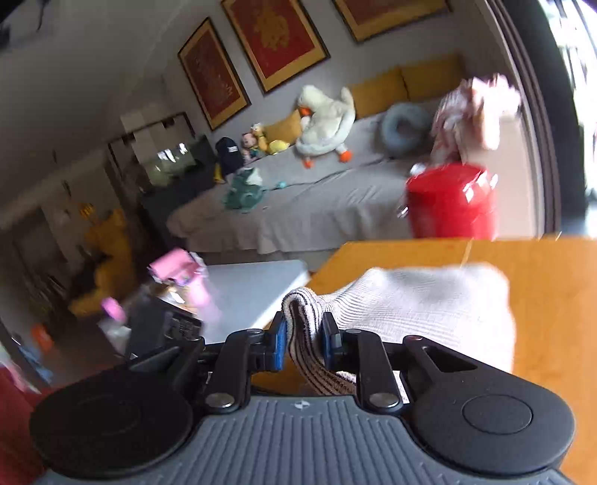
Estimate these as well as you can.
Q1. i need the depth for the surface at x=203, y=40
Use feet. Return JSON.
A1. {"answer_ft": 6.7}

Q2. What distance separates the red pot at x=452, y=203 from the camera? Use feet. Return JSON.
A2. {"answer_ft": 1.9}

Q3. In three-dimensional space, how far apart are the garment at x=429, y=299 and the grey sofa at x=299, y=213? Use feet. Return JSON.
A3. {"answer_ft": 3.9}

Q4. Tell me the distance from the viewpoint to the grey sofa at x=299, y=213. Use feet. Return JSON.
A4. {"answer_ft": 4.5}

